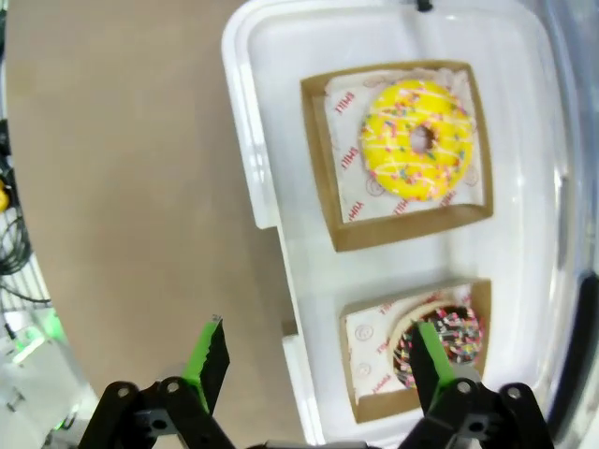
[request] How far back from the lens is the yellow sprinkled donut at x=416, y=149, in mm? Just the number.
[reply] 235
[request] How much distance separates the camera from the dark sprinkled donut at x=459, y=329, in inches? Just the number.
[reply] 10.5
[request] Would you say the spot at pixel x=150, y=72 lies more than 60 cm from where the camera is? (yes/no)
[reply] No.
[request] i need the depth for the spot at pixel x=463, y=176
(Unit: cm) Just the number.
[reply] 25.9
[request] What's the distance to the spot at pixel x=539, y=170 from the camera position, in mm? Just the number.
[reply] 276
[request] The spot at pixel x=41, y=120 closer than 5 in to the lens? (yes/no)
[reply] No.
